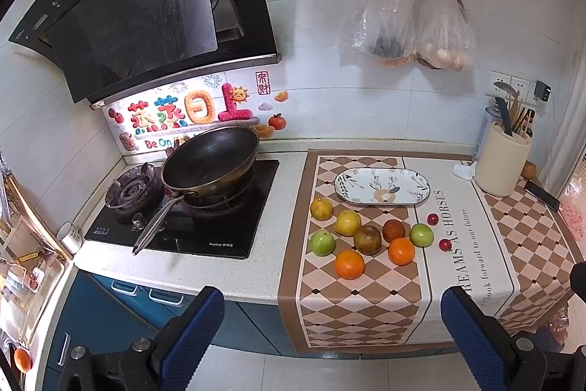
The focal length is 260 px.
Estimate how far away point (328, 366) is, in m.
1.09
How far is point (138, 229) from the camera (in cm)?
67.7
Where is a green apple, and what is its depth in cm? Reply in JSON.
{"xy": [321, 239], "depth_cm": 58.9}
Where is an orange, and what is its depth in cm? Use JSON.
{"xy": [350, 264], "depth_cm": 54.7}
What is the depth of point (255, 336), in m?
0.82
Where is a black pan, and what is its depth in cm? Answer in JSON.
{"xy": [213, 159], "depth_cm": 78.2}
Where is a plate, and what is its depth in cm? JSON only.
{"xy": [385, 187], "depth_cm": 76.3}
